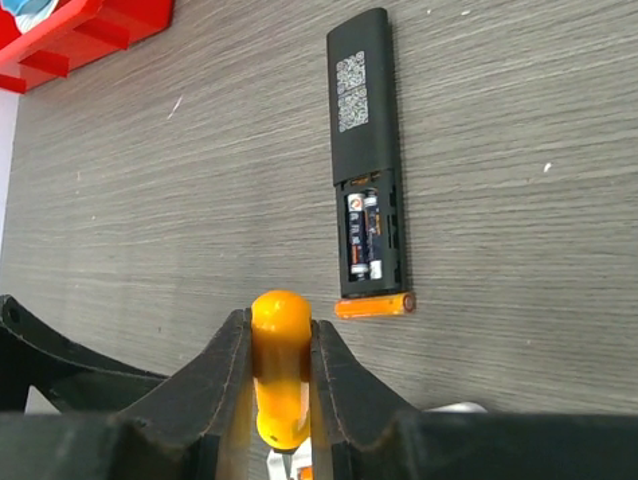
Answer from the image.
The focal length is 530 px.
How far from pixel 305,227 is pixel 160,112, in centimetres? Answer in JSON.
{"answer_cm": 21.1}
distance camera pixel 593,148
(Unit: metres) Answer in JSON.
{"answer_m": 0.214}
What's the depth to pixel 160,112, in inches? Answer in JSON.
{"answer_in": 17.6}
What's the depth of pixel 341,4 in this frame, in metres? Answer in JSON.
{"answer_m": 0.319}
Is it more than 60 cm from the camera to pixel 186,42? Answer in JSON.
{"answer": false}
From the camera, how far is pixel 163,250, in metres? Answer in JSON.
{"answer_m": 0.418}
